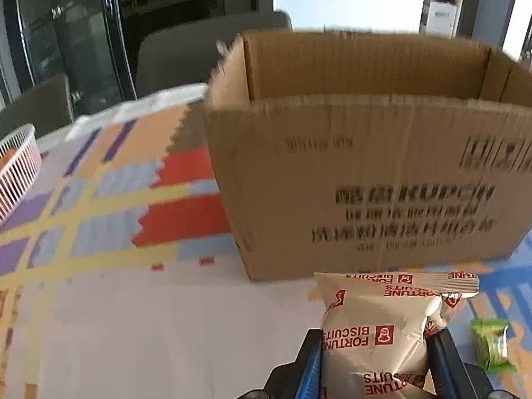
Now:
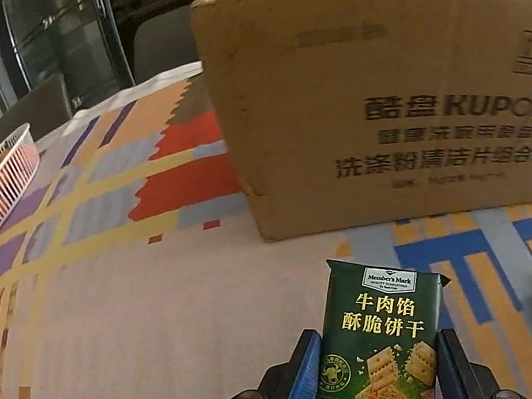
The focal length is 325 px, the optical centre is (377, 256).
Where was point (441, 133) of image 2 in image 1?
[396, 213]
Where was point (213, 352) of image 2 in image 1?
[207, 369]
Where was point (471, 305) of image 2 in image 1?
hidden
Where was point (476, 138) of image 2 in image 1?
[426, 216]
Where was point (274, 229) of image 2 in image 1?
[259, 274]
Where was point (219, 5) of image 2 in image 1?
[225, 115]
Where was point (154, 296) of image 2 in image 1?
[157, 318]
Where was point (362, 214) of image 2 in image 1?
[331, 267]
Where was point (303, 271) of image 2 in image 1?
[281, 309]
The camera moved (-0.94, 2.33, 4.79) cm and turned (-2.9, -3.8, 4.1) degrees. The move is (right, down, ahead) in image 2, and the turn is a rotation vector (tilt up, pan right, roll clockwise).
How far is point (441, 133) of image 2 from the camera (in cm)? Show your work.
Same point in image 1: (396, 213)
Lens distortion: too large to triangulate
Depth ≈ 15.4 cm
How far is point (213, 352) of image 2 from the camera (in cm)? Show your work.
Same point in image 1: (207, 369)
Lens distortion: too large to triangulate
Depth ≈ 15.9 cm
